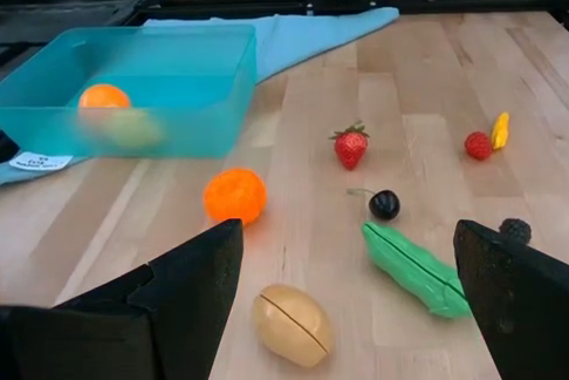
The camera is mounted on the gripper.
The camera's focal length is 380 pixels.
Input: Would moving the gripper leftward in the image take it from the strawberry at column 350, row 140 toward the orange ball at column 235, row 188?
(A) yes
(B) no
Output: A
Input: Someone told to hand over the left one of the strawberry at column 350, row 140 and the orange ball at column 235, row 188, as seen in this photo, gives the strawberry at column 350, row 140. Was that wrong?
(A) no
(B) yes
Output: B
Input: After exchanging the positions of the tan potato at column 288, row 316 and the strawberry at column 350, row 140, would the camera see the strawberry at column 350, row 140 as the nearer of the two?
(A) yes
(B) no
Output: A
